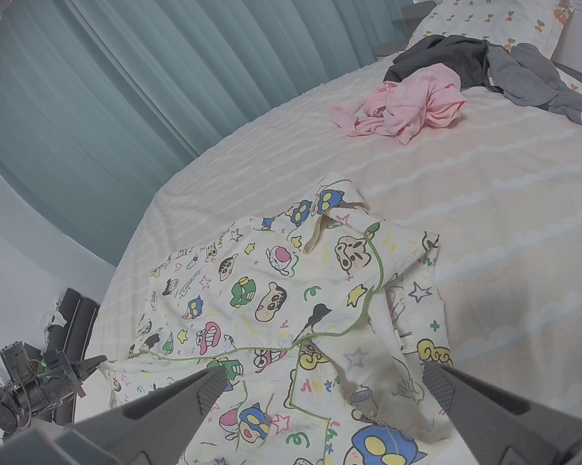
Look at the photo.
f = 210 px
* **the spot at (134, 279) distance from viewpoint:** 607 millimeters
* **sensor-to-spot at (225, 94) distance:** 1166 millimeters
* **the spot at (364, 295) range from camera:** 166 millimeters
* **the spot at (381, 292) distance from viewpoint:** 164 millimeters
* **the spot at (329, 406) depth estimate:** 131 millimeters
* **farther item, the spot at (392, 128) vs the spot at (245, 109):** the spot at (245, 109)
